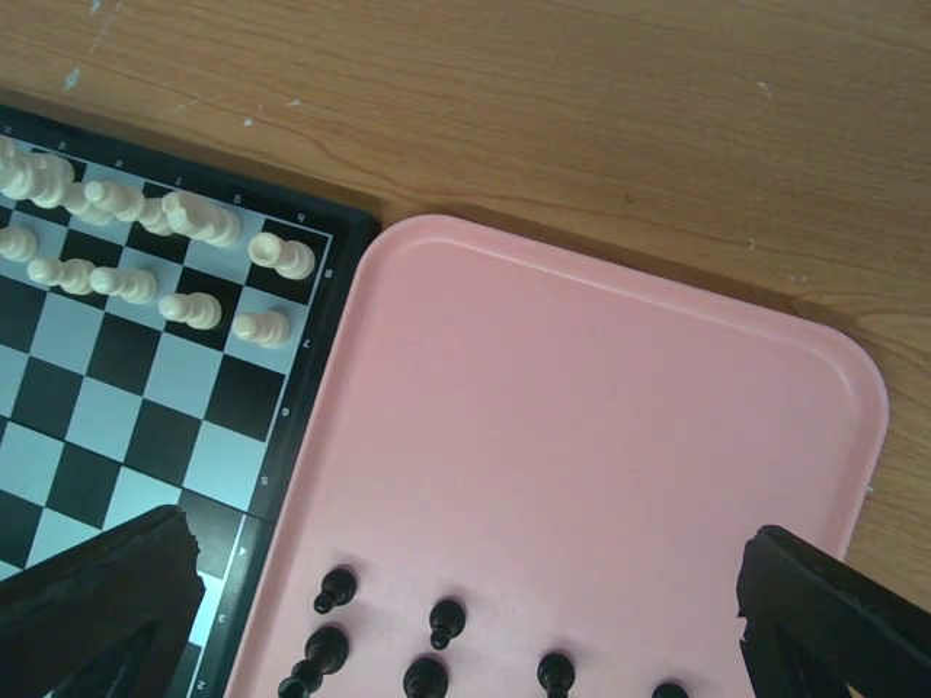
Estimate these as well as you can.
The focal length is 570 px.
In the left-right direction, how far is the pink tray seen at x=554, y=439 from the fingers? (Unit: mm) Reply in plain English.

Lining my fingers up with the pink tray seen at x=554, y=439 takes a sideways move of 34 mm right.

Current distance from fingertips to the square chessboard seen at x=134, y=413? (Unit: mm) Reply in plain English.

Measured at the fingertips, my distance to the square chessboard seen at x=134, y=413 is 223 mm.

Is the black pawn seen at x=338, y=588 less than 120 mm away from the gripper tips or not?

No

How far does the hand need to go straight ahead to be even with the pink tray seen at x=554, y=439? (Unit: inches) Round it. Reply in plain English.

The along-axis distance from the fingertips to the pink tray seen at x=554, y=439 works out to 5 in.

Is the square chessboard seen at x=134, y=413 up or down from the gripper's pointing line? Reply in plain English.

To aim directly at the square chessboard seen at x=134, y=413, the end effector must shift, in its own frame, down.

